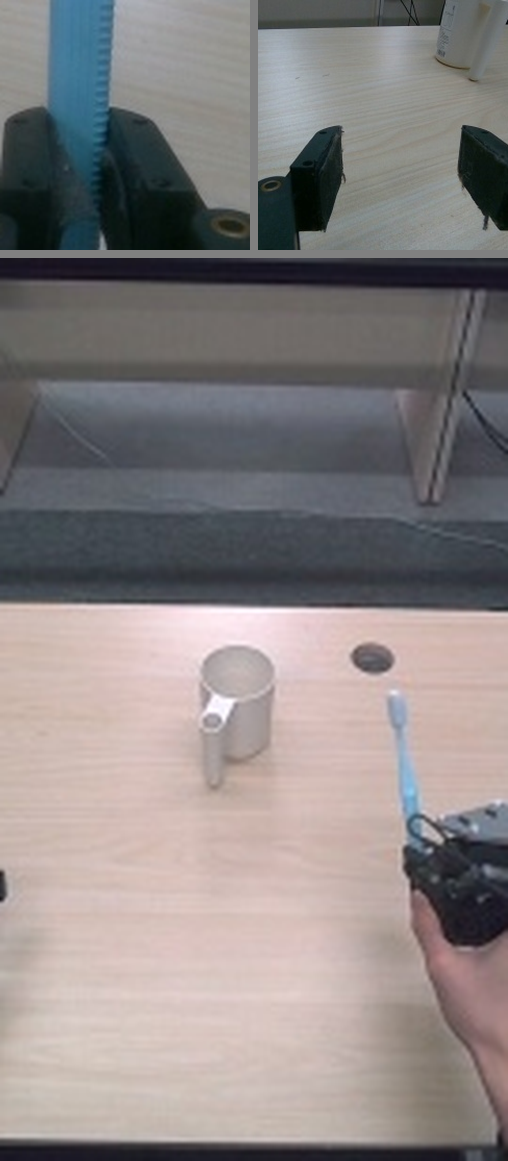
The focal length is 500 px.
Operator: The spot at pixel x=23, y=89 or the spot at pixel x=169, y=198: which one is nearer the camera?
Robot: The spot at pixel x=169, y=198.
Operator: Estimate the distance between the camera and the spot at pixel x=26, y=80.
Robot: About 8.7 in.
Operator: closer one? the spot at pixel x=230, y=167 / the spot at pixel x=58, y=7
Robot: The spot at pixel x=58, y=7.
Operator: Which of these is closer to the viewer: the spot at pixel x=217, y=3 or the toothbrush at x=75, y=14?
Robot: The toothbrush at x=75, y=14.
Operator: Please tell me the depth of the spot at pixel x=144, y=55 as seen from the camera.
Robot: About 9.4 in.
Operator: Taking depth into account, what's the distance between the toothbrush at x=75, y=14 and the spot at pixel x=217, y=3?
Robot: About 7.8 in.
